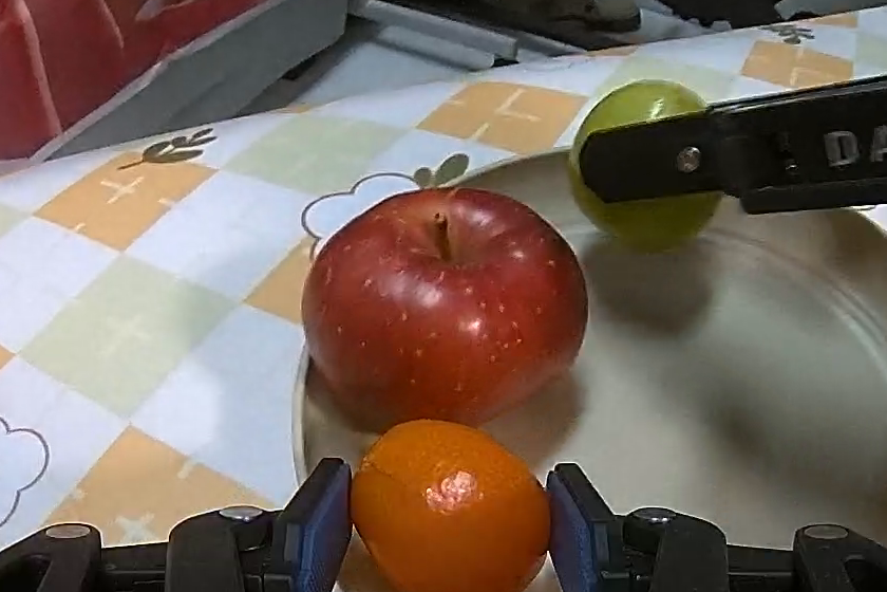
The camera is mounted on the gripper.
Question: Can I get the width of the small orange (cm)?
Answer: Approximately 4.0 centimetres.

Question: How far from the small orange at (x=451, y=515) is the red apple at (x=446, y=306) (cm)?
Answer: Looks like 4.9 centimetres.

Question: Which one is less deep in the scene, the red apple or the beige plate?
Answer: That's the red apple.

